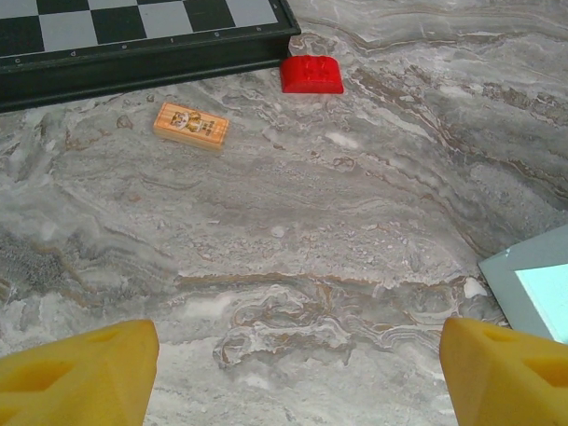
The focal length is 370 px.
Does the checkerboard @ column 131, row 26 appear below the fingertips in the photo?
no

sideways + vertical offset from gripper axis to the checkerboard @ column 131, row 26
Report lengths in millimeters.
145 millimeters to the left and 74 millimeters up

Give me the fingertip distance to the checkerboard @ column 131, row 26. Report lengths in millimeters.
approx. 324 millimeters

